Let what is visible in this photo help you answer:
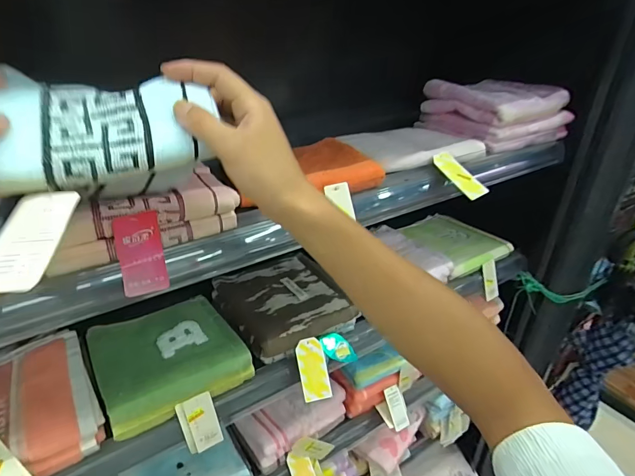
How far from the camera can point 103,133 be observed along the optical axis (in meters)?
0.259

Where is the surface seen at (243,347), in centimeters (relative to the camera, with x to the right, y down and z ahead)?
(-10.4, 15.1, 52.3)

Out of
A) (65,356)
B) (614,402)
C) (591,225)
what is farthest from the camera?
(614,402)

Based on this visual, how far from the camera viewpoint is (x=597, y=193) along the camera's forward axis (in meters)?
0.768

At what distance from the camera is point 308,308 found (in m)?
0.590

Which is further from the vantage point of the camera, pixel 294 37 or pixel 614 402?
pixel 614 402

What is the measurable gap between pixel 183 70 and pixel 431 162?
1.301 ft

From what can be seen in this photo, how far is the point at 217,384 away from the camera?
495mm

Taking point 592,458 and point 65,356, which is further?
point 65,356

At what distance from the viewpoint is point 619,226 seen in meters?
0.883

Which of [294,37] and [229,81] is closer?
[229,81]

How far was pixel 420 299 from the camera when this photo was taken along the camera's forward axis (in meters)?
0.298

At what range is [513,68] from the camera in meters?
0.776

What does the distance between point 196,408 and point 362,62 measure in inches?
30.64

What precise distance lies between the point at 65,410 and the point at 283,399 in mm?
386

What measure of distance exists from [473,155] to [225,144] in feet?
1.580

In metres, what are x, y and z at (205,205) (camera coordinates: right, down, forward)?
(-0.117, -0.034, 0.389)

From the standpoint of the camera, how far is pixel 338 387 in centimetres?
74.8

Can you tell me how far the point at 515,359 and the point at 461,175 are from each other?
1.029ft

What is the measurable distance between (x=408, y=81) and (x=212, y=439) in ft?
2.518

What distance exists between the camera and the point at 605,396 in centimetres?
213.8

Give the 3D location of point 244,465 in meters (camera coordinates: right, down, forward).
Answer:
(-0.127, 0.388, 0.647)

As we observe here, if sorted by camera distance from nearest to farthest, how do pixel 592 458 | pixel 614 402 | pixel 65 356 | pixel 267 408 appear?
pixel 592 458 < pixel 65 356 < pixel 267 408 < pixel 614 402
